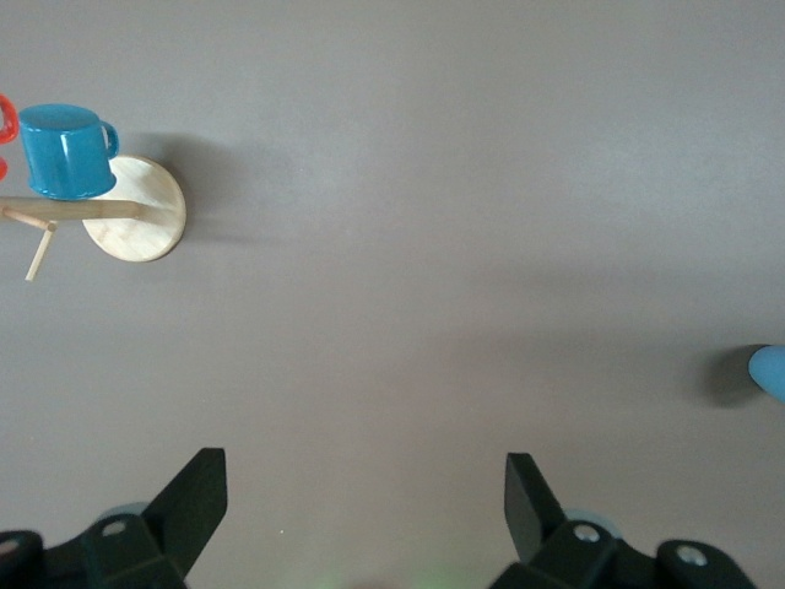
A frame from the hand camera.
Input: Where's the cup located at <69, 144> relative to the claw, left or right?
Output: left
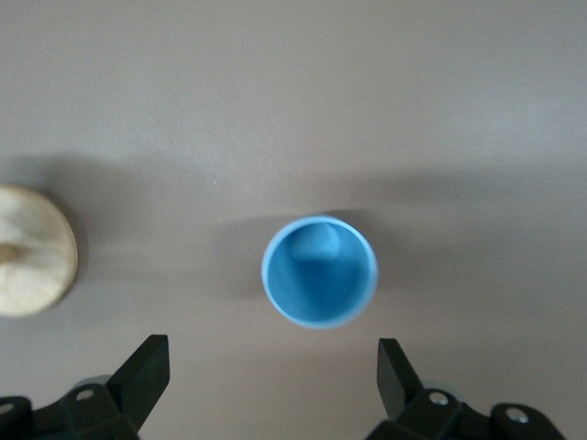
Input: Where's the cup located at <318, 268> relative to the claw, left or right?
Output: right
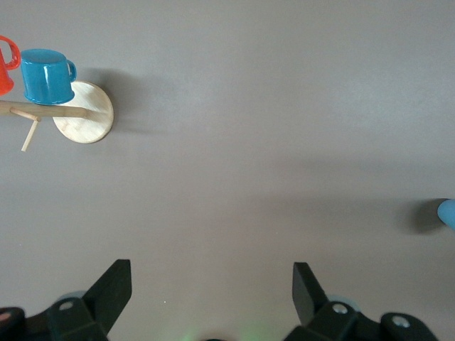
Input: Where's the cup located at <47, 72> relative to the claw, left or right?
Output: left
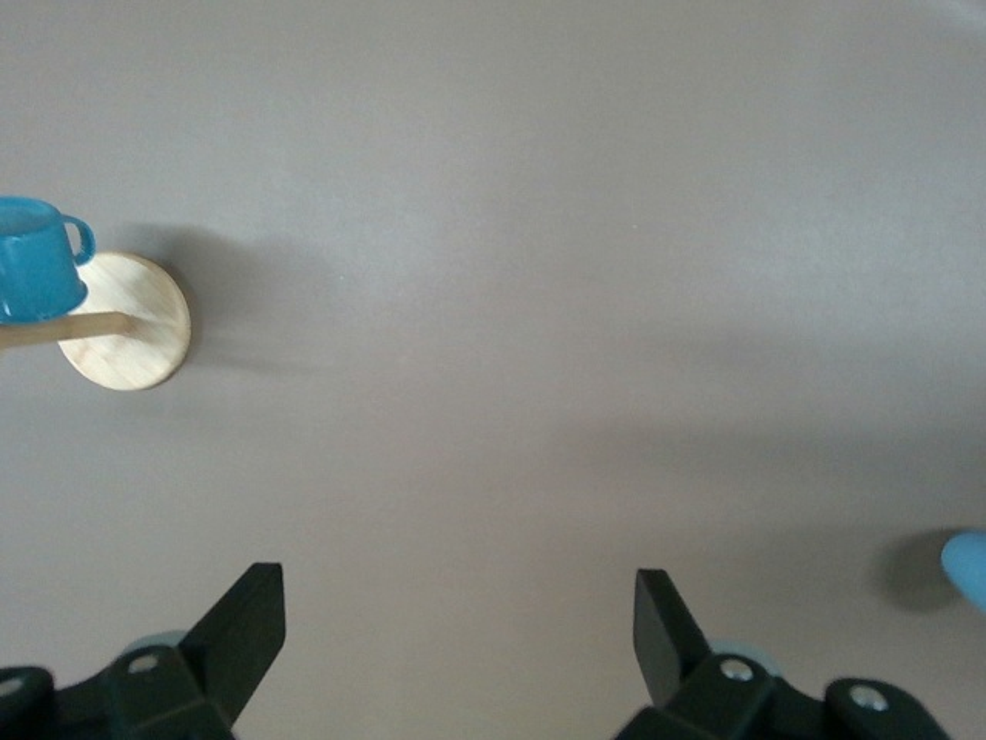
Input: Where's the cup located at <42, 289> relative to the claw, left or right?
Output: left
